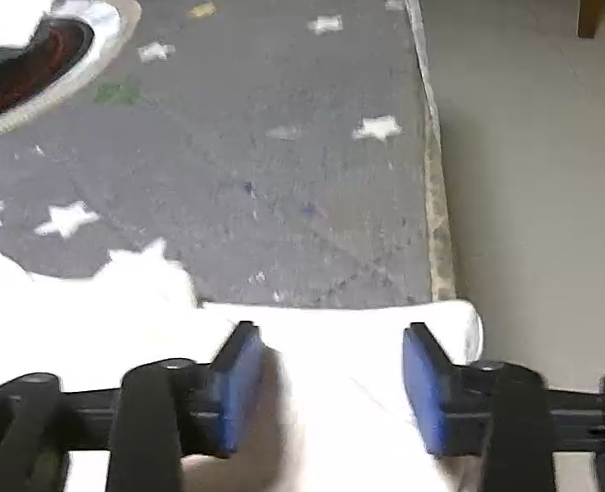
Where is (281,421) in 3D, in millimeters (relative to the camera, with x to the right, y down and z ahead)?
(-5, 42, 146)

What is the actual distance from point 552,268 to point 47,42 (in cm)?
97.7

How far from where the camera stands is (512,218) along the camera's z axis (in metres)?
1.252

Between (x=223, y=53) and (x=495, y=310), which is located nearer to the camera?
(x=223, y=53)

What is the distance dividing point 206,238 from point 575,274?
103.0 cm

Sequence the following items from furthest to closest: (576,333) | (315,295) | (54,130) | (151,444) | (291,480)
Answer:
(576,333), (54,130), (315,295), (291,480), (151,444)

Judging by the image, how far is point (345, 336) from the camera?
0.575 ft

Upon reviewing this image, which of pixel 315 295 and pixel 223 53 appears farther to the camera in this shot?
pixel 223 53

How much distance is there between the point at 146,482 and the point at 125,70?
353mm

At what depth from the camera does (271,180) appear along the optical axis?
26.7 cm

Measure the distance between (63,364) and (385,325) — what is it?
0.309 feet

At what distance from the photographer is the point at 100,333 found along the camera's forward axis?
0.178 m

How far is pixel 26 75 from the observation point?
0.406 metres

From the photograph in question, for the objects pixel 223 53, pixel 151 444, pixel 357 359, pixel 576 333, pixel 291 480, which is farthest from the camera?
pixel 576 333

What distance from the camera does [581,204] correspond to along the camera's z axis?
1.262 m

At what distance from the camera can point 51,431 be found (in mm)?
78

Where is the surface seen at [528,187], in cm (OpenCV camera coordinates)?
(49.6, -12.4, 132.4)

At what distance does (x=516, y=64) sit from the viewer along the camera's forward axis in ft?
5.839

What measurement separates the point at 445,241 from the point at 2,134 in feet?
0.840

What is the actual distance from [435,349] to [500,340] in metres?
0.968

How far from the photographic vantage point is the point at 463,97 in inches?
64.94

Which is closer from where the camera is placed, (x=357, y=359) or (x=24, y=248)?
(x=357, y=359)

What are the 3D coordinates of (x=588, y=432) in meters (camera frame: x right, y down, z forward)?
(0.042, 0.028, 0.084)
